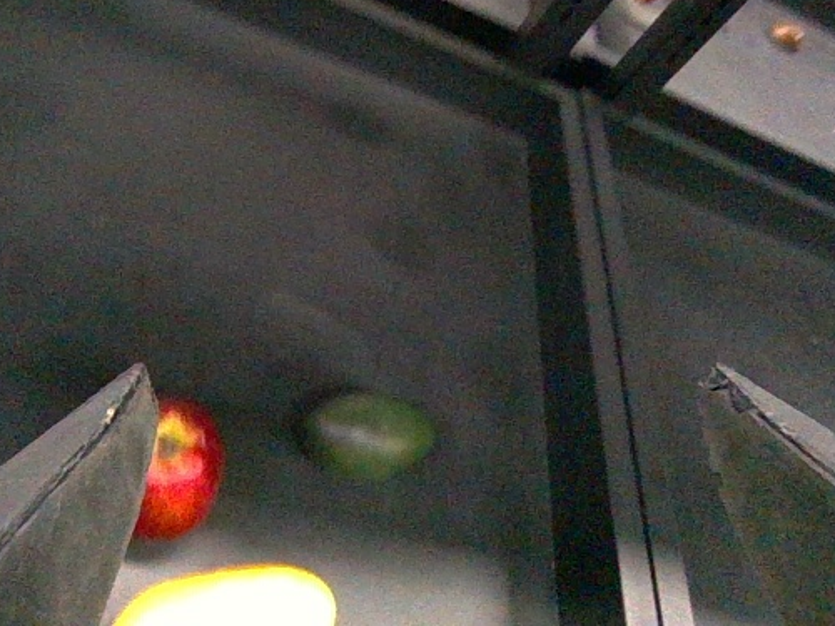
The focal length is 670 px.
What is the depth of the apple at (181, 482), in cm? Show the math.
Real size ~ 7.3 cm
Edges: (171, 539), (197, 403)
Size in pixels = sqrt((197 - 171)**2 + (539 - 403)**2) = 138 px
Depth = focal length * real size / size in pixels = 670 * 7.3 / 138 = 35.4 cm
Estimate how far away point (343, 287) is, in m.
0.545
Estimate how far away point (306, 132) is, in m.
0.625
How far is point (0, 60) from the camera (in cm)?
54.5
